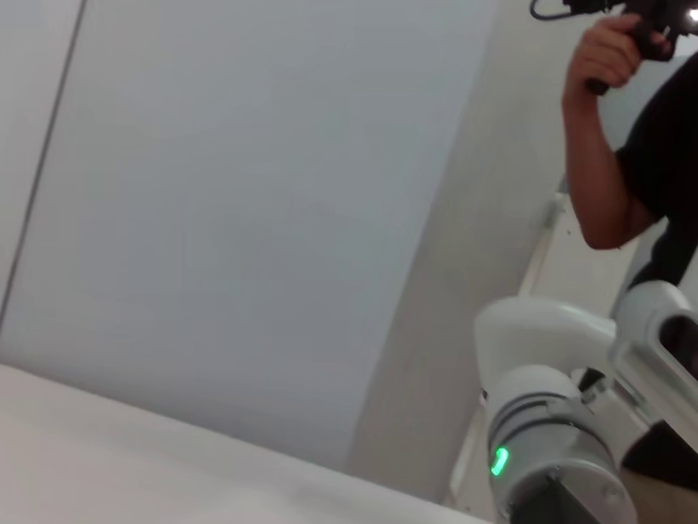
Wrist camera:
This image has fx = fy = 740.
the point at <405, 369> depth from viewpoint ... 1.60 metres
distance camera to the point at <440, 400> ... 1.63 metres
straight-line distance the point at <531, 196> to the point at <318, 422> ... 0.95 metres
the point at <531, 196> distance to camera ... 1.57 metres
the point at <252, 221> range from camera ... 0.73 metres
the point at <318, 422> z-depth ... 0.78 metres
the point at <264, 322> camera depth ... 0.75 metres
